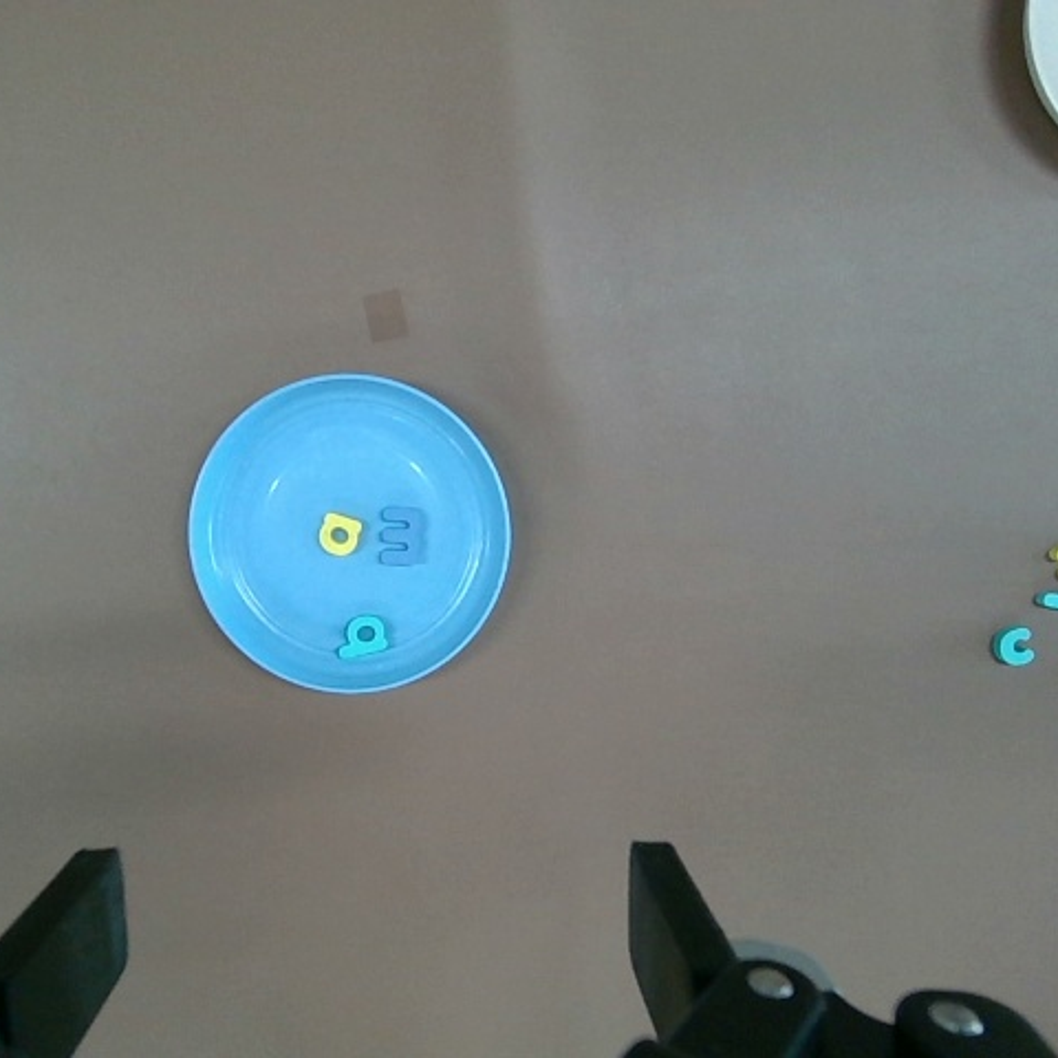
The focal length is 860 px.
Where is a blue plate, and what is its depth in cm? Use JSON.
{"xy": [351, 519], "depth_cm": 54.1}
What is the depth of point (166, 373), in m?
0.538
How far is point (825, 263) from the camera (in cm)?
53.5
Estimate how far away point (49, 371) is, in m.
0.537
